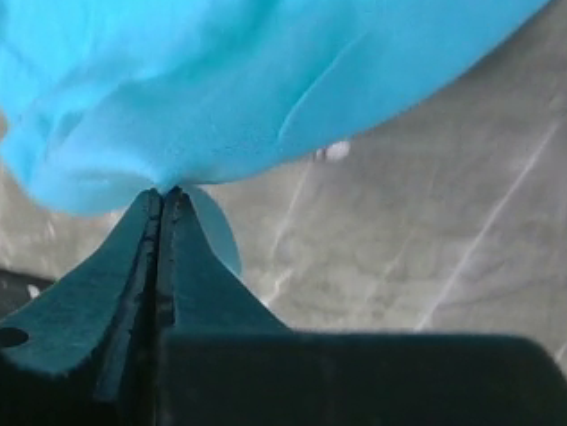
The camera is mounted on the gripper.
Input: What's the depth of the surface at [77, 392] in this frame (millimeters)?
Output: 46 millimeters
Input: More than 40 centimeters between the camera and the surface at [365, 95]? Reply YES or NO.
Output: NO
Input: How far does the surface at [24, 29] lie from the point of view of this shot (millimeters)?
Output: 214 millimeters
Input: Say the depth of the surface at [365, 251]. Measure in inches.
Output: 8.7 inches
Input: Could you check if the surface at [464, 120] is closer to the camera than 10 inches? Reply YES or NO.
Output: YES
